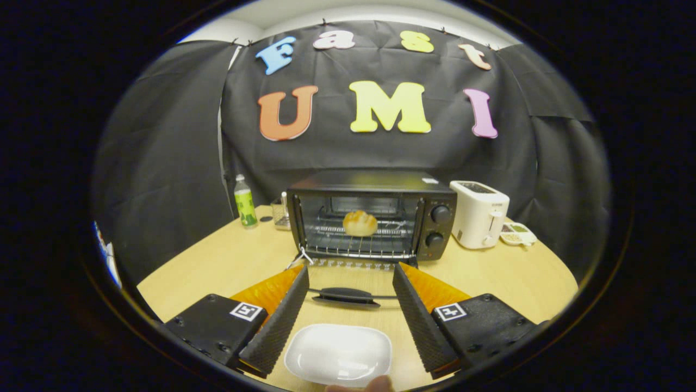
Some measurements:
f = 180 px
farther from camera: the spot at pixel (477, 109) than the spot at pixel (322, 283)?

Yep

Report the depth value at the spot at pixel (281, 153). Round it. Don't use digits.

Seventy-two centimetres

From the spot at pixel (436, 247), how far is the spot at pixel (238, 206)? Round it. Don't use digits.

Fifty-six centimetres

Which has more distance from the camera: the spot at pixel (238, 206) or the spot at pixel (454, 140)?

The spot at pixel (454, 140)

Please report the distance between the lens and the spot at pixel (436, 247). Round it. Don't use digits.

Thirty-one centimetres

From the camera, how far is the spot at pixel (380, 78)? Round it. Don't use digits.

Sixty-two centimetres

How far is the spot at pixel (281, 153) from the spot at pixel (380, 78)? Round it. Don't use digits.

Sixty-one centimetres

